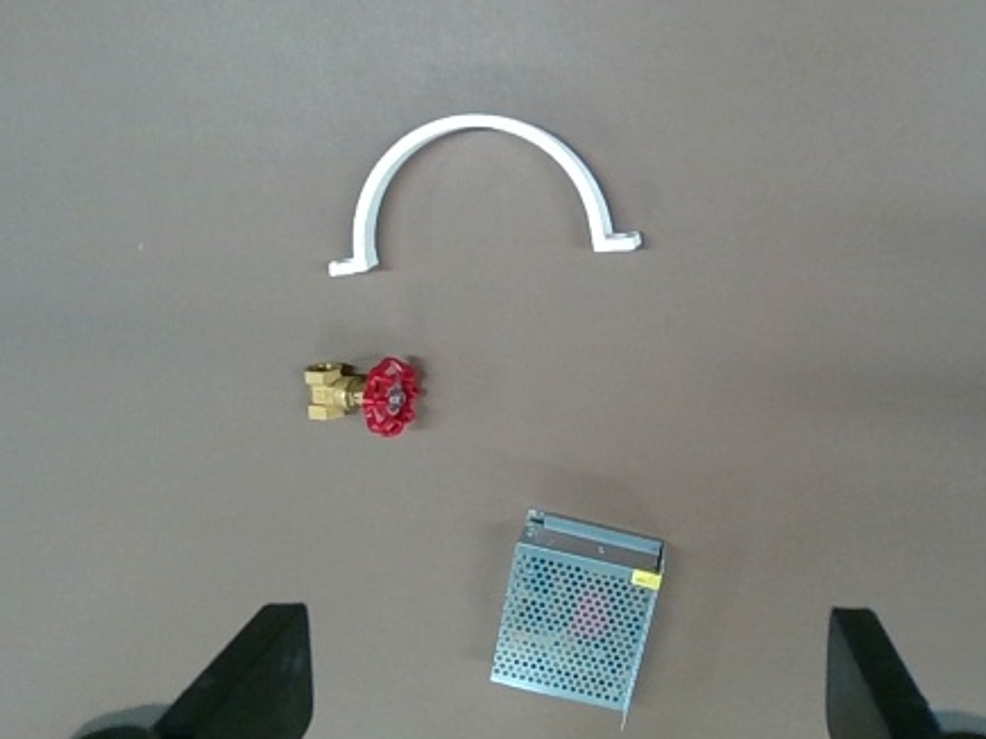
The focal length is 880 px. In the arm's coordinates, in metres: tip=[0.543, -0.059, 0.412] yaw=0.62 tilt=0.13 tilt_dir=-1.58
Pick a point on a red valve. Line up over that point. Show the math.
Red valve: at (393, 388)
Spot straight below the gripper: (656, 298)
Offset right in the picture ~ -0.170 m
Offset up in the picture ~ -0.053 m
Picture right, in the arm's axes = (cos(yaw), sin(yaw)) = (cos(0.62), sin(0.62)) = (0.814, 0.581)
Picture up, in the arm's axes = (-sin(yaw), cos(yaw)) = (-0.581, 0.814)
Move = offset right * picture right + offset up * picture up = -0.170 * (0.814, 0.581) + (-0.053) * (-0.581, 0.814) = (-0.108, -0.142) m
Target = tip + move = (0.543, -0.059) + (-0.108, -0.142) = (0.435, -0.201) m
Distance to move = sqrt((-0.108)**2 + (-0.142)**2) = 0.178 m
Lined up to begin with (within 0.02 m)? 0.178 >= 0.02, so no
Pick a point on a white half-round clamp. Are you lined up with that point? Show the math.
White half-round clamp: at (368, 211)
Spot straight below the gripper: (656, 298)
Offset right in the picture ~ -0.179 m
Offset up in the picture ~ 0.060 m
Picture right, in the arm's axes = (cos(yaw), sin(yaw)) = (cos(0.62), sin(0.62)) = (0.814, 0.581)
Picture up, in the arm's axes = (-sin(yaw), cos(yaw)) = (-0.581, 0.814)
Move = offset right * picture right + offset up * picture up = -0.179 * (0.814, 0.581) + 0.060 * (-0.581, 0.814) = (-0.181, -0.055) m
Target = tip + move = (0.543, -0.059) + (-0.181, -0.055) = (0.362, -0.114) m
Distance to move = sqrt((-0.181)**2 + (-0.055)**2) = 0.189 m
Lined up (within 0.02 m)? 0.189 >= 0.02, so no
